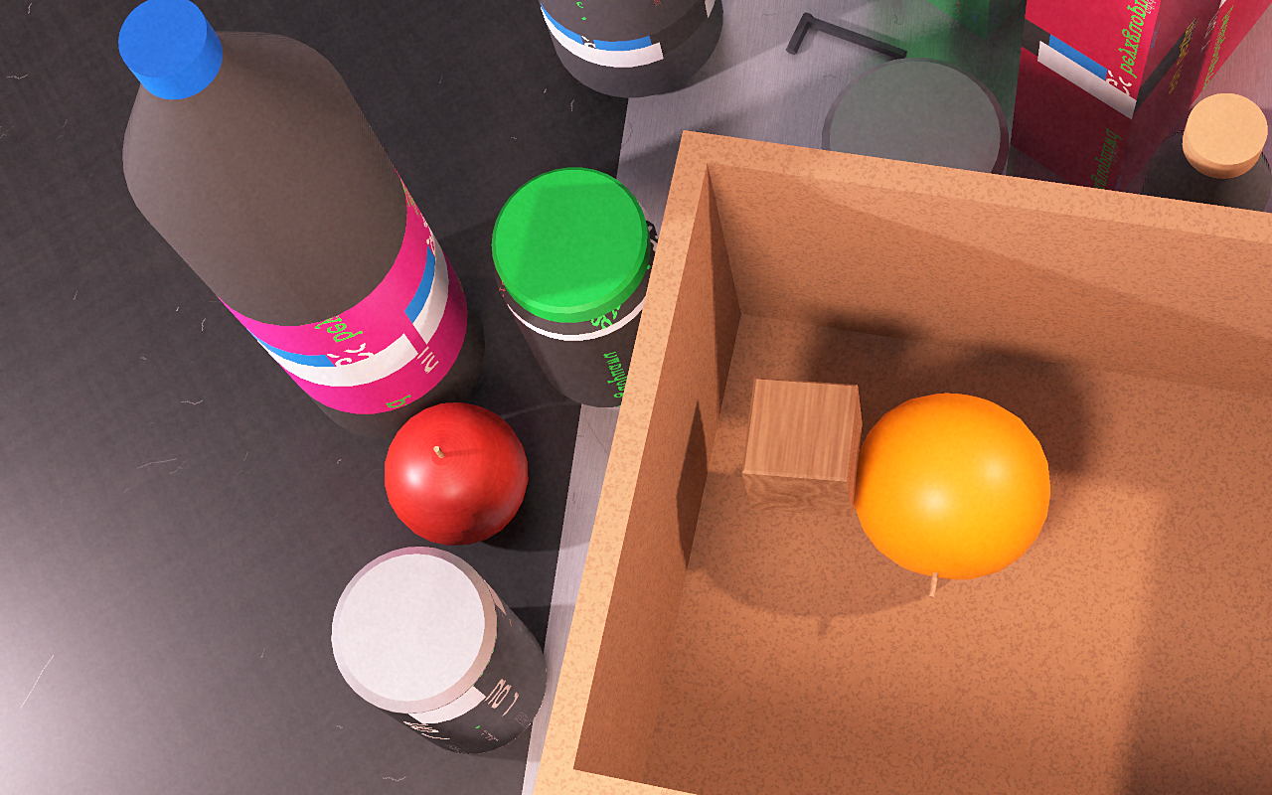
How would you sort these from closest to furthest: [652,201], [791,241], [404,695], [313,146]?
[313,146]
[404,695]
[791,241]
[652,201]

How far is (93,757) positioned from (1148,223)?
0.519m

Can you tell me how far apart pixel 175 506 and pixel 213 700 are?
0.095 meters

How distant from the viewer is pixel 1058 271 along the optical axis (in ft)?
2.591

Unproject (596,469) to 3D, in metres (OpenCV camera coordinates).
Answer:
(-0.018, 0.033, 0.907)

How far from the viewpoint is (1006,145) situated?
89.6 cm

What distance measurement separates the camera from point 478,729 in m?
0.821

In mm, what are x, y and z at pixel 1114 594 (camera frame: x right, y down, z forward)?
(207, 85, 856)

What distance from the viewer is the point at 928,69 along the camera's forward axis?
90.9 cm

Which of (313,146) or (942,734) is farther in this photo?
(942,734)

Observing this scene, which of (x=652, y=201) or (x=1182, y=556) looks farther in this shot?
(x=652, y=201)

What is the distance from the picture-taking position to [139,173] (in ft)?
2.307

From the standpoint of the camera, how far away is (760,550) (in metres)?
0.882

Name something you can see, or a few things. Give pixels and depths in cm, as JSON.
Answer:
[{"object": "bottle", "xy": [295, 218], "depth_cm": 70.4}, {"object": "block", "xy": [802, 446], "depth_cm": 79.5}]

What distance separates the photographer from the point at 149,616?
0.914 meters

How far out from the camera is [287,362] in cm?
83.5

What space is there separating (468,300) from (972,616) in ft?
0.880

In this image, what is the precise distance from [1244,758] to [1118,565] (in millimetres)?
96
